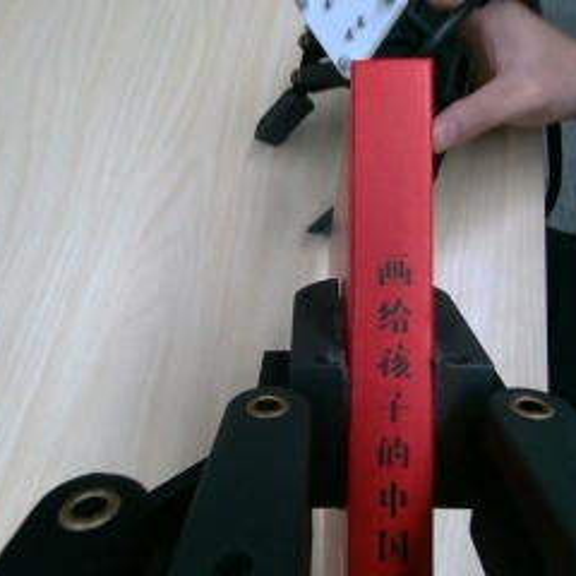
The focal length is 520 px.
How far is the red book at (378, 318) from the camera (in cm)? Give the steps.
Real size ≈ 1.2 cm
Edges: (349, 318), (430, 318)
Apparent size = 430 − 349 = 81 px
Distance from the camera = focal length × real size / apparent size = 520 × 1.2 / 81 = 7.7 cm
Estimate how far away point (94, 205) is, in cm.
33.8
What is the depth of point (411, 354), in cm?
7.8
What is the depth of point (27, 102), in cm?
36.8
